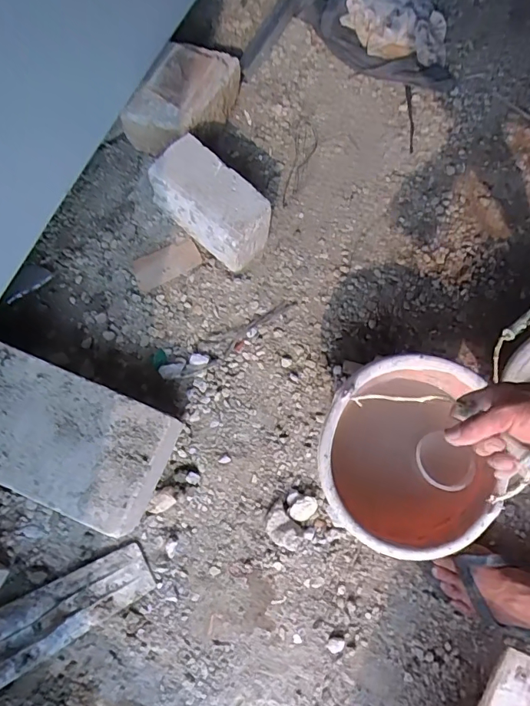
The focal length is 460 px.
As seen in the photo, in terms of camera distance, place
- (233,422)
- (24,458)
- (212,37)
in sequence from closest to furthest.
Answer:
1. (24,458)
2. (233,422)
3. (212,37)

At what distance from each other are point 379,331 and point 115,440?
0.512 metres

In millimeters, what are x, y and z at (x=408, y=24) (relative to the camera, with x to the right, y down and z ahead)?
(305, -702, 972)

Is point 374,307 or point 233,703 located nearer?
point 233,703

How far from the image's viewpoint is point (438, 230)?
0.932m

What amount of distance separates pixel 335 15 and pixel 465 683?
1.296m

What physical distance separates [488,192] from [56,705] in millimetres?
1219

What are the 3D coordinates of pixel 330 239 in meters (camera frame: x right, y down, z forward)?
(0.133, -0.232, 0.926)

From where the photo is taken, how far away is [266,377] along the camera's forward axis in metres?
0.856

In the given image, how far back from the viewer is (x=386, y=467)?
2.337ft

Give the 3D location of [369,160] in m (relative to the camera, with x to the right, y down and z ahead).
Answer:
(0.222, -0.408, 0.965)

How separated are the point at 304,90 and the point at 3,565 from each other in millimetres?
1082

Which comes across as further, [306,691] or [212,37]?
[212,37]

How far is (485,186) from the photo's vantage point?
95.1cm

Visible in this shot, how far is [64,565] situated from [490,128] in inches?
47.32

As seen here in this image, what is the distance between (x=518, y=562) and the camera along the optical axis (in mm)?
786

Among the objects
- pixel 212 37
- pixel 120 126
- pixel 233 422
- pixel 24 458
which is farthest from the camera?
pixel 212 37

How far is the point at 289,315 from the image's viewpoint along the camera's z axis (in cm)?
88.5

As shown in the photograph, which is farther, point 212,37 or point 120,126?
point 212,37

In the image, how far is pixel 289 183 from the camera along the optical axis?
95.3 cm

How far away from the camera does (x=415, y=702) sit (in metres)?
0.729

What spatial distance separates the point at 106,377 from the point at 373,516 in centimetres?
52.3

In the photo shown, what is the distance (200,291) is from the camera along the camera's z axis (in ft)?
2.911
